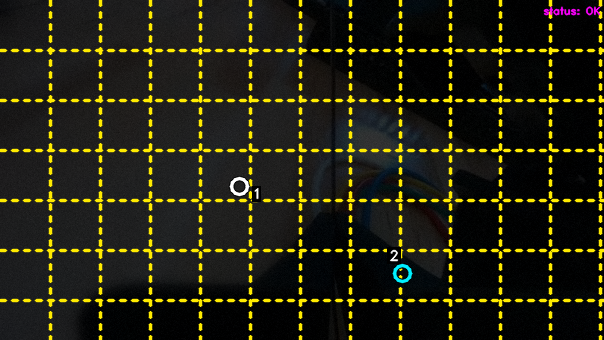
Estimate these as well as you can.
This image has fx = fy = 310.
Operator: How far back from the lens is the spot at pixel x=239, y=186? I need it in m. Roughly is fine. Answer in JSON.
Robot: {"answer_m": 0.17}
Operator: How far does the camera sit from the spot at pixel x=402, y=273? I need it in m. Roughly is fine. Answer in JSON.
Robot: {"answer_m": 0.06}
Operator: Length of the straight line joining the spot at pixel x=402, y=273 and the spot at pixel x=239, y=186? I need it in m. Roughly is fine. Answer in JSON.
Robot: {"answer_m": 0.12}
